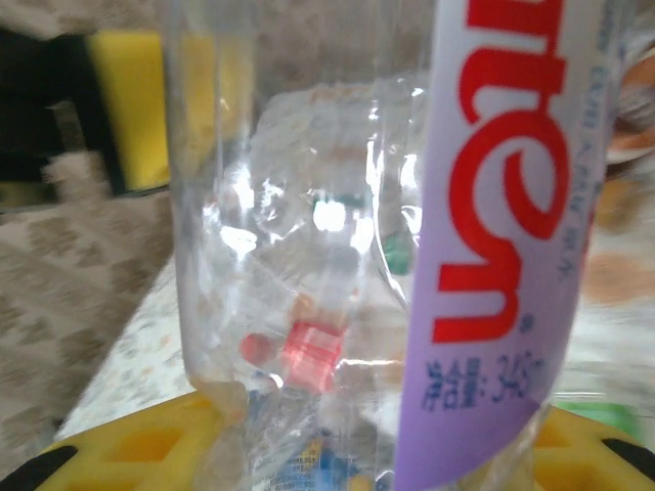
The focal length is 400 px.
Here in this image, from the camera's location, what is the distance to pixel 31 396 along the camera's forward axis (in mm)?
639

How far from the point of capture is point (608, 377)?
268 mm

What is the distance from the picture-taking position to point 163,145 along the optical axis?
0.458 ft

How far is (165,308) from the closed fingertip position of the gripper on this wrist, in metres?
0.595

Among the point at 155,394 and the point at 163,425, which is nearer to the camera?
the point at 163,425

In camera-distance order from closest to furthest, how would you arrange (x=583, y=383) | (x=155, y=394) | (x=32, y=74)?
(x=32, y=74) → (x=583, y=383) → (x=155, y=394)

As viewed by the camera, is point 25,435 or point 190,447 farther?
point 25,435

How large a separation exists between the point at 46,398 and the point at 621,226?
2.697 ft

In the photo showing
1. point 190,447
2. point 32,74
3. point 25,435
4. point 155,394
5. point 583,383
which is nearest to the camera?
point 190,447

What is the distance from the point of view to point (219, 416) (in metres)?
0.072

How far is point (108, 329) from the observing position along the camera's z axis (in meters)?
0.708

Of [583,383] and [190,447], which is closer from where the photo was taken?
[190,447]

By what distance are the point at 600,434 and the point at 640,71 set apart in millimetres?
353

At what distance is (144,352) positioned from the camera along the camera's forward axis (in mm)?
596

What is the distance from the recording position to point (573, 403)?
0.229 meters

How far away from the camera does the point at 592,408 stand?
22.0 centimetres

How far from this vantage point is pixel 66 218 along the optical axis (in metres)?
0.634

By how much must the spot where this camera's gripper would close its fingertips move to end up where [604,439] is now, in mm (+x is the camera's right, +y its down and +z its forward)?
(42, -5, -31)

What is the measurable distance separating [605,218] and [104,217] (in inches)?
27.59

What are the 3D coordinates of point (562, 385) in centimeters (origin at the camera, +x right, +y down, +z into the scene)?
(16.5, 10.0, 28.2)

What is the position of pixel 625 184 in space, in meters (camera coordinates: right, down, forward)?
(0.215, -0.044, 0.287)

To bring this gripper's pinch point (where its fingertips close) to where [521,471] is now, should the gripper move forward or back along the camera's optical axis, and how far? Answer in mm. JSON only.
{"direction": "back", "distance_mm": 38}

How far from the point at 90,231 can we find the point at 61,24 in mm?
316

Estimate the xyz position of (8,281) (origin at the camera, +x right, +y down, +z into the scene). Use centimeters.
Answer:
(-48.5, 5.5, 59.5)

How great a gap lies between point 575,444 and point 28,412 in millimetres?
819

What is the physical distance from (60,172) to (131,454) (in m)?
0.695

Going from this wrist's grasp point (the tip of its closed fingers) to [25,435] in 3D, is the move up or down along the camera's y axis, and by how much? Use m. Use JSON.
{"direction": "down", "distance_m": 0.273}
